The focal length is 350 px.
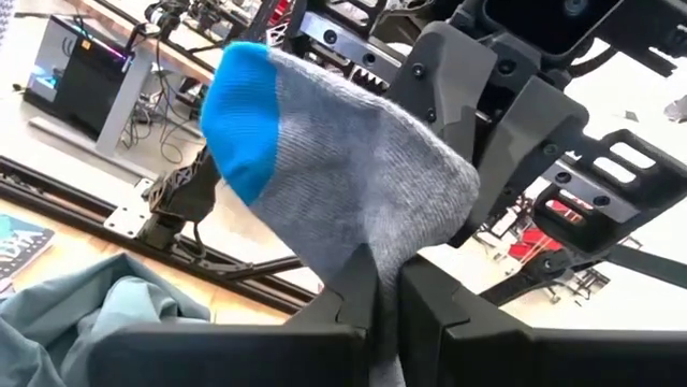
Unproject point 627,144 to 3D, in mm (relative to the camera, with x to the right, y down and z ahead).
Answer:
(119, -22, 146)

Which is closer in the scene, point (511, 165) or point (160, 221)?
point (511, 165)

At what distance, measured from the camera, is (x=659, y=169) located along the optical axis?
14.6 centimetres

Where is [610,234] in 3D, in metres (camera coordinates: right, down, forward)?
(0.125, 0.018, 0.163)

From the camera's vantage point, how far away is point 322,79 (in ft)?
0.312

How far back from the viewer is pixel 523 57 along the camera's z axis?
0.140 meters

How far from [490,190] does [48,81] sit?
259.8cm

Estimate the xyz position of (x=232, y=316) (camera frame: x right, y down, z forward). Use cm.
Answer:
(-19.6, 20.7, 59.8)

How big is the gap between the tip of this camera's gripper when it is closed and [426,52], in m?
0.081

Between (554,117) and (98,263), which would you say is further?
(98,263)

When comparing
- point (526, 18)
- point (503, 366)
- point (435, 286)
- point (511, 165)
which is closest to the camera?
point (503, 366)

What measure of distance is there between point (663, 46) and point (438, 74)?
0.303 ft

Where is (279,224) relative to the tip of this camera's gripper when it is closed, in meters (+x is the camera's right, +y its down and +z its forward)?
(-0.032, -0.010, 0.004)

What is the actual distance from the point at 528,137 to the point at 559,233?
76 millimetres

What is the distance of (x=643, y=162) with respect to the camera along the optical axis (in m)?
0.153

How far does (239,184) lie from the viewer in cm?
11.0

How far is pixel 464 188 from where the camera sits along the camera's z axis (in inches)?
3.47

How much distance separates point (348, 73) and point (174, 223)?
0.525 meters

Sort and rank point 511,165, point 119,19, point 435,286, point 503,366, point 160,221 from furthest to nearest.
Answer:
point 119,19, point 160,221, point 511,165, point 435,286, point 503,366

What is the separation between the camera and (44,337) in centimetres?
33.8

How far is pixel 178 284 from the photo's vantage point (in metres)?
0.584

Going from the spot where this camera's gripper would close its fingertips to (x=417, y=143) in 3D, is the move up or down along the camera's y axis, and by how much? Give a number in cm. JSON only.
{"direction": "up", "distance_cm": 3.3}

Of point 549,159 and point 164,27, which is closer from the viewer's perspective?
point 549,159

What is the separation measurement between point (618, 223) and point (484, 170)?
9.1 centimetres

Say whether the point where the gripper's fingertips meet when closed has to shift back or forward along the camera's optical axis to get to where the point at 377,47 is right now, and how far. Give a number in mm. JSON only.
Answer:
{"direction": "forward", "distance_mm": 47}

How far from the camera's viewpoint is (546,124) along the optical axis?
12.9 cm

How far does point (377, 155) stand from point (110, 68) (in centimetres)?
231.0
